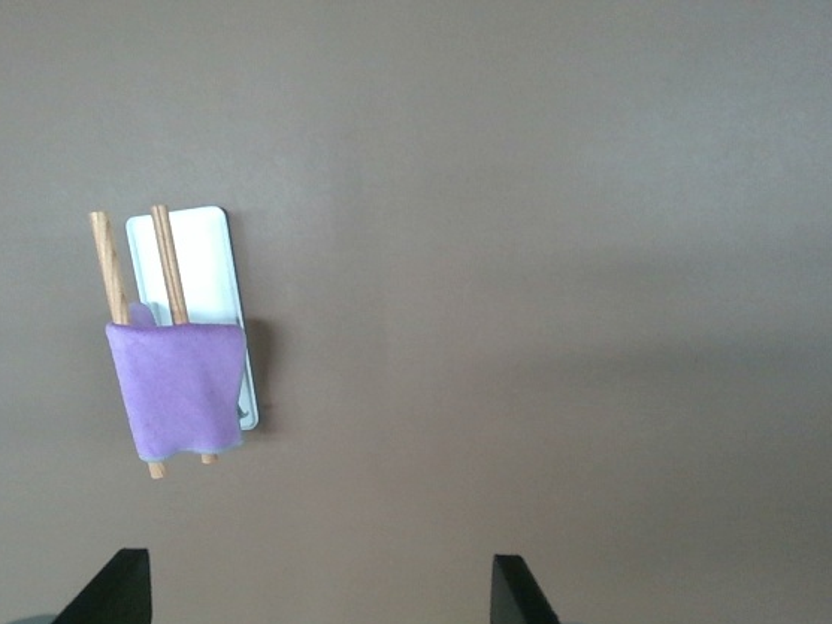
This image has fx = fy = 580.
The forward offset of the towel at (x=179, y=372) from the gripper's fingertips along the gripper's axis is 13.8 inches.
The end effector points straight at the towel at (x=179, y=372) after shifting 5.8 inches left and 1.0 inches up.
